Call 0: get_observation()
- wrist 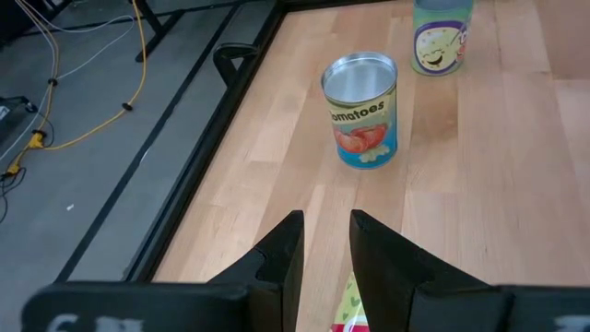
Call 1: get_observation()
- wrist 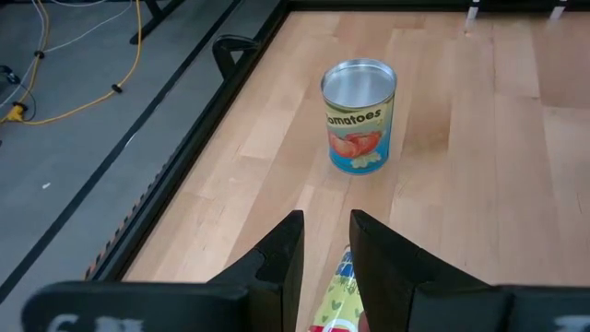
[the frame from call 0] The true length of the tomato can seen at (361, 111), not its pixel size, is 11.8 centimeters.
